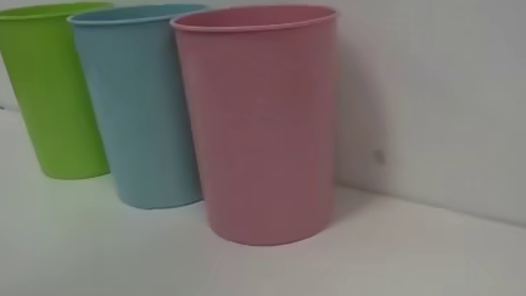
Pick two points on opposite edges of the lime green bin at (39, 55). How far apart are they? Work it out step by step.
Actual size ≈ 25.9 cm
Edges: (54, 5), (54, 177)
Size in the image = 177 - 5 = 172 px
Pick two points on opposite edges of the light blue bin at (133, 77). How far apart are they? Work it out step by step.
Actual size ≈ 26.0 cm
Edges: (136, 6), (136, 206)
Size in the image = 206 - 6 = 200 px
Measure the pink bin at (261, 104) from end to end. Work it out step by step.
Actual size ≈ 26.4 cm
Edges: (254, 6), (254, 244)
Size in the image = 244 - 6 = 238 px
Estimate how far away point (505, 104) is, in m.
0.48
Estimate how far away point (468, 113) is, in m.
0.51
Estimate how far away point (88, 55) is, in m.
0.52
